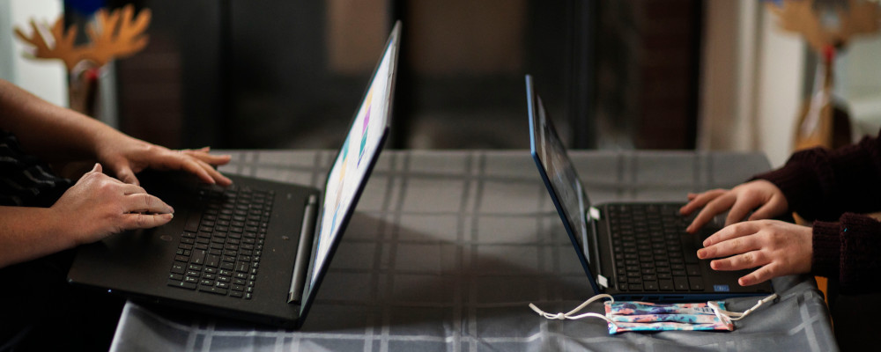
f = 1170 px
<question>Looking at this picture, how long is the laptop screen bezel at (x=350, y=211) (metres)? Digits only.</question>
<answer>0.341</answer>
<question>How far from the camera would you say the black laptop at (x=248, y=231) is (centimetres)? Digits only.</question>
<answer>142.0</answer>
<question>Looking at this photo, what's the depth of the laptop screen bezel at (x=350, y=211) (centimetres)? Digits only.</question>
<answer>120.6</answer>
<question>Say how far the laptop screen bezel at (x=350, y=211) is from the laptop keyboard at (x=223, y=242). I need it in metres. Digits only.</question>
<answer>0.239</answer>
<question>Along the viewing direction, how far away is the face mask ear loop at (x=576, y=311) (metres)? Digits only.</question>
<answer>1.328</answer>
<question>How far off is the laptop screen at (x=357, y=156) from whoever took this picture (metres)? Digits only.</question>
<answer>1.327</answer>
